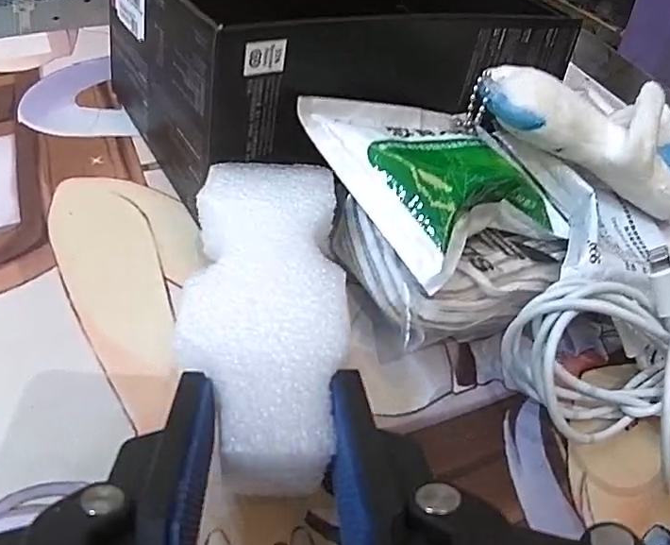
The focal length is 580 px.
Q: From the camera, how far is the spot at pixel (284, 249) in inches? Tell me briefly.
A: 5.8 in from the camera.
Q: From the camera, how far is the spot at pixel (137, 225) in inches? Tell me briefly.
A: 7.5 in from the camera.
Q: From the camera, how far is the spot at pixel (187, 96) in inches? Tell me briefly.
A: 6.7 in from the camera.
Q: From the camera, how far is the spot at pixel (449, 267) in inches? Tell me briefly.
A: 5.9 in from the camera.
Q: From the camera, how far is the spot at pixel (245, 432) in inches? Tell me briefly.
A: 4.6 in from the camera.
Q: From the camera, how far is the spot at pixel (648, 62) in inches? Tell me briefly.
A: 50.4 in from the camera.
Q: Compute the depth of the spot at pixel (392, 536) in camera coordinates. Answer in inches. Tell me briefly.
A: Close to 3.1 in.
